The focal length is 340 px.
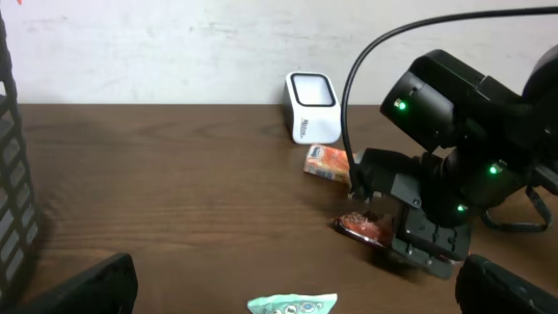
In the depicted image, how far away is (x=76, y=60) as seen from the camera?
0.583 metres

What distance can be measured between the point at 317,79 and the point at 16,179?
0.466 m

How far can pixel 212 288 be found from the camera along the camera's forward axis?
1.152ft

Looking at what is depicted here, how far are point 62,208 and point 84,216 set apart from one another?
0.104 ft

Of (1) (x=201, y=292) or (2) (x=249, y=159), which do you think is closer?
(1) (x=201, y=292)

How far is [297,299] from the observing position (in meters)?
0.332

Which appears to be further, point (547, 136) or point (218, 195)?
point (218, 195)

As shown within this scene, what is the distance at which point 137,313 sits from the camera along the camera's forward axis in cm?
32.2

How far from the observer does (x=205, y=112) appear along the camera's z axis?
0.643 metres

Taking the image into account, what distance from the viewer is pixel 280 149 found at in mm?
574

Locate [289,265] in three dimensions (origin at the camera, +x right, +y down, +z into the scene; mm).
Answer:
(12, 124, 385)

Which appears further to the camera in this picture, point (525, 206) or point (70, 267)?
point (525, 206)

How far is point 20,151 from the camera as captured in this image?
0.936 ft

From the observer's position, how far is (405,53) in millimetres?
700

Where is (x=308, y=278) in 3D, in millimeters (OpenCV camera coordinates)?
(33, 134, 374)

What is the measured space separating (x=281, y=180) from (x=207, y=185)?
107 mm

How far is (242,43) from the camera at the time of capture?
2.039 feet

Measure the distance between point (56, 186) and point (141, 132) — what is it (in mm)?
157

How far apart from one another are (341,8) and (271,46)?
147 millimetres

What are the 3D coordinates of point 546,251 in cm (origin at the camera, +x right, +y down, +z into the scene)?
(37.0, 13.0, 44.7)

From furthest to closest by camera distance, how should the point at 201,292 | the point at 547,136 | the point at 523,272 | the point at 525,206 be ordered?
the point at 525,206 > the point at 523,272 > the point at 201,292 > the point at 547,136

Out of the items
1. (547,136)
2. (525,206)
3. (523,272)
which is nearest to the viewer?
(547,136)

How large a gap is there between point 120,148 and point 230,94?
0.776 ft
